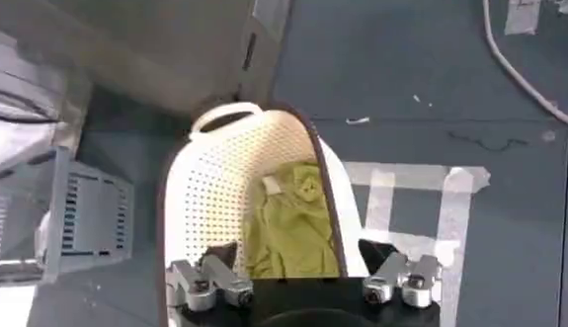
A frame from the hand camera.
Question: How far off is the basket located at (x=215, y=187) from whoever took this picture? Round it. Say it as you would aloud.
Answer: fifty-six centimetres

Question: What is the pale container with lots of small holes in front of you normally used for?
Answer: Holding or carrying laundry

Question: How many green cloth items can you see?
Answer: Just one

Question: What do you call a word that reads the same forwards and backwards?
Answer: A palindrome

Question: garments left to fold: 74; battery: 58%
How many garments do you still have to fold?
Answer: I still have 74 garments left to fold.

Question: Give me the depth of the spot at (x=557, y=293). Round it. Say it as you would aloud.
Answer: thirty-nine centimetres

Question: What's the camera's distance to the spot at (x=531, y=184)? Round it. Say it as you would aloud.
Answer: forty-two centimetres

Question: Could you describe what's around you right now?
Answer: I'm looking down at a pale, perforated basket with a green cloth item inside it, with parts of my gripper at the bottom edge. A grey slotted plastic container is to the left, near a large metallic-looking surface. The dark floor has strips of light tape on it, and a pale cable runs across the upper right.

